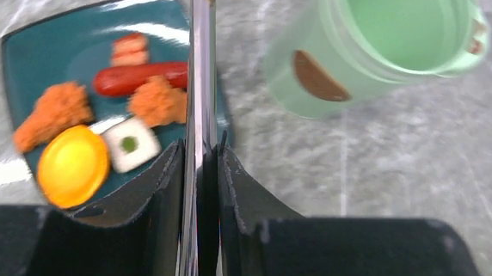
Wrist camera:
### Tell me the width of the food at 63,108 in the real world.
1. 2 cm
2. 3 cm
2

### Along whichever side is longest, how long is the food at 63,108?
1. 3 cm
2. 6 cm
2

